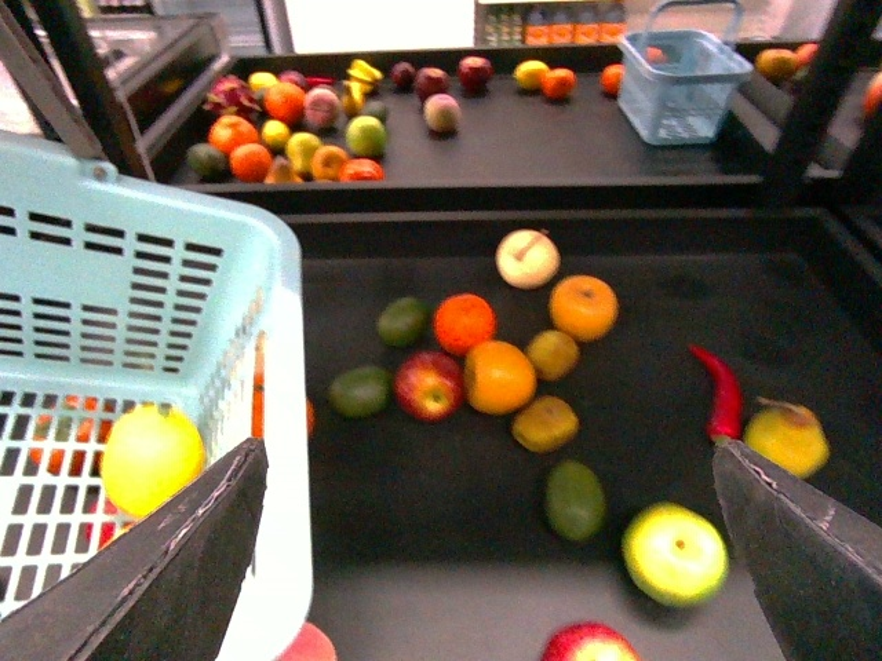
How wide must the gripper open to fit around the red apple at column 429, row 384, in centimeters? 8.4 cm or so.
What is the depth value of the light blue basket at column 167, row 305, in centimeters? I'd estimate 40.6 cm.
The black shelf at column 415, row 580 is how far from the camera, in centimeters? Somewhere near 53.4 cm.
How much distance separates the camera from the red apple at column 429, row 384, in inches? Maybe 25.7 in.
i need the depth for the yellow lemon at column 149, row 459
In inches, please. Around 14.7 in.
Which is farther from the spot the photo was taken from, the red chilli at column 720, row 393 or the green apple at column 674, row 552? I'd go with the red chilli.
